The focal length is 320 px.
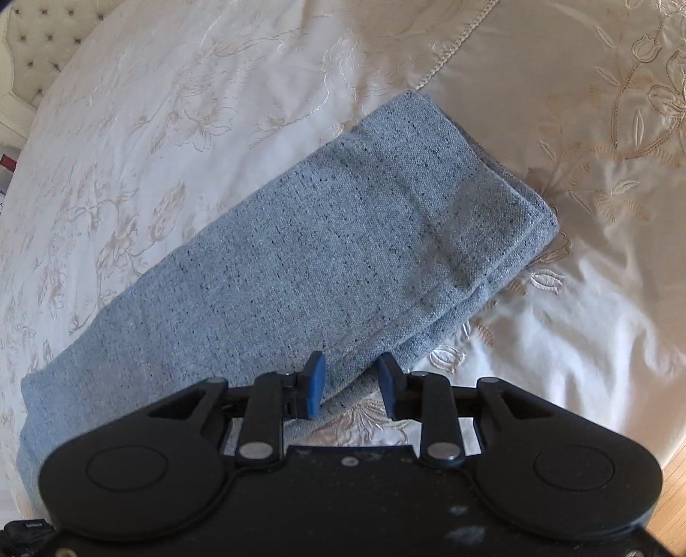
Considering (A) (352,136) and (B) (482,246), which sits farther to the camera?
(A) (352,136)

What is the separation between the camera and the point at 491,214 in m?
0.153

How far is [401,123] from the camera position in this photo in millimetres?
188

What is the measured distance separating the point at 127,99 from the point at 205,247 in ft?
1.413

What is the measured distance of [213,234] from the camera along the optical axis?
224mm

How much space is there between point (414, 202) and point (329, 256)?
60 millimetres

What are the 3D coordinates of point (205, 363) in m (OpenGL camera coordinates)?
(-0.102, -0.051, -0.200)

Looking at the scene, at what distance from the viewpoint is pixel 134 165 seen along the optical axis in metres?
0.305

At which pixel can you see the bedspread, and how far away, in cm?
(171, 107), 30.7 cm

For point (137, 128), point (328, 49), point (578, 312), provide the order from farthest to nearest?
point (137, 128) → point (328, 49) → point (578, 312)

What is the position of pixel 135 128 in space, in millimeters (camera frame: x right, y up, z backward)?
(-304, 225, -328)

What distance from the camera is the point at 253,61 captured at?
274 millimetres

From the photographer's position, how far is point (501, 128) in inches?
6.39

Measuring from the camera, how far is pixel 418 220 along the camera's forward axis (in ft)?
0.577

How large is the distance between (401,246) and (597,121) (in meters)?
0.137

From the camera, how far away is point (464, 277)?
0.504ft

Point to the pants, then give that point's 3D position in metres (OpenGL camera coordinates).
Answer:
[322, 248], at (-0.018, 0.024, -0.193)

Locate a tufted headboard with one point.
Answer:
[38, 38]

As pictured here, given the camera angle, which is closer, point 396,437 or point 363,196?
point 396,437

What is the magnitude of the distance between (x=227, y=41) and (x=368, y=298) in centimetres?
40.4
